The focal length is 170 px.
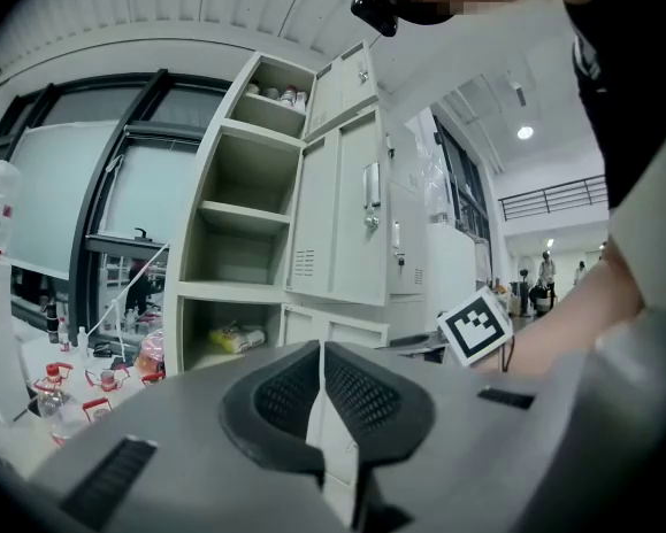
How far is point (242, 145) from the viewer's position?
0.42 m

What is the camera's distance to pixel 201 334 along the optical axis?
56.1 cm

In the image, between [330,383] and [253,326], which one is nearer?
[330,383]

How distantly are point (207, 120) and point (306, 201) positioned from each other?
146.7cm

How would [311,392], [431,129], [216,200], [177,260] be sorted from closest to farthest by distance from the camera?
[311,392]
[177,260]
[216,200]
[431,129]

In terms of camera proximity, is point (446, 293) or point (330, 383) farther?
point (446, 293)

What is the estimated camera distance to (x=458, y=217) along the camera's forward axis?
2661 mm

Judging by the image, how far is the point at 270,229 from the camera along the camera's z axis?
0.58 m

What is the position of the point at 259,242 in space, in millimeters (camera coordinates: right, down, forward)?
(-343, -108, 764)

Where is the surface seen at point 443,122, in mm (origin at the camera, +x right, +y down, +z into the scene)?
(2738, -3419, 3031)

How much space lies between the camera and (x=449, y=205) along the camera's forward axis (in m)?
1.88

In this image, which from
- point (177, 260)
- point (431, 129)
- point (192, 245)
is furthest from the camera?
point (431, 129)

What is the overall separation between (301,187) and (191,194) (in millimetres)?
282

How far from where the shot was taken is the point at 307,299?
1.442 feet

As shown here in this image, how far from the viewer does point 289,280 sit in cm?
42.3

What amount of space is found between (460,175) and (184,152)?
197.34 inches

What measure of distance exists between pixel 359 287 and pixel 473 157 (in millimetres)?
6453

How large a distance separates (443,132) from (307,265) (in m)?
5.04

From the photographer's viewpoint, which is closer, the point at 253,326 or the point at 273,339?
the point at 273,339

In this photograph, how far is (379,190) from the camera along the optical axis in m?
0.29

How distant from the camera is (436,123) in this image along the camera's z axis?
288.0 centimetres

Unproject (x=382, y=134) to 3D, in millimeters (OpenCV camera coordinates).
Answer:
(104, -264, 291)

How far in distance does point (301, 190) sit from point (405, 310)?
56.7cm
